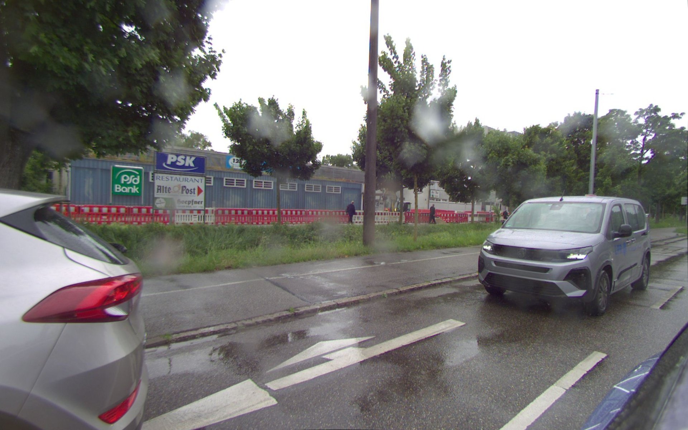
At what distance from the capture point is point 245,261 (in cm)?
848

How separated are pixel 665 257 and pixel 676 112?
35428 millimetres

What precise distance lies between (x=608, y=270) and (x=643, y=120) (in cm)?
4081

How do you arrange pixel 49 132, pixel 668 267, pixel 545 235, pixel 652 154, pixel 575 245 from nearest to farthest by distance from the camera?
pixel 575 245, pixel 545 235, pixel 49 132, pixel 668 267, pixel 652 154

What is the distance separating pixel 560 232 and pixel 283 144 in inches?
508

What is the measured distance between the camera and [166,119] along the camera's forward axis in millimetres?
7745

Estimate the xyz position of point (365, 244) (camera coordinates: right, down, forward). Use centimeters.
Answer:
(84, 105, 1150)

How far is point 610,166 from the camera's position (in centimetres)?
3175

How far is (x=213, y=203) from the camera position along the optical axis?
104 ft

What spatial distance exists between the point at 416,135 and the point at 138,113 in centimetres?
921

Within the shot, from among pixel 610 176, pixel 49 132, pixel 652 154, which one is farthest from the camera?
pixel 652 154

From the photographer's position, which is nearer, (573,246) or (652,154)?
(573,246)

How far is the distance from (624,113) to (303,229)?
37990 millimetres

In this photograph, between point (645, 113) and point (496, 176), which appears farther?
point (645, 113)

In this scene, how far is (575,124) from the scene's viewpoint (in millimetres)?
49407

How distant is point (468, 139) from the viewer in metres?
29.5

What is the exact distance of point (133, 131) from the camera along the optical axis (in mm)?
6774

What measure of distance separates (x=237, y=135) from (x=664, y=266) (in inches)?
663

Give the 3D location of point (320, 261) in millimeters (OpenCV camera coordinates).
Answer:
(-484, 1264, 9244)

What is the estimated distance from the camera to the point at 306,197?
38.3 meters

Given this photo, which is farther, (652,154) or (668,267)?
(652,154)

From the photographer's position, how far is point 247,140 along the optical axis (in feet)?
61.0

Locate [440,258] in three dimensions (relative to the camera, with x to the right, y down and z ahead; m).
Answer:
(2.93, 1.34, 10.32)
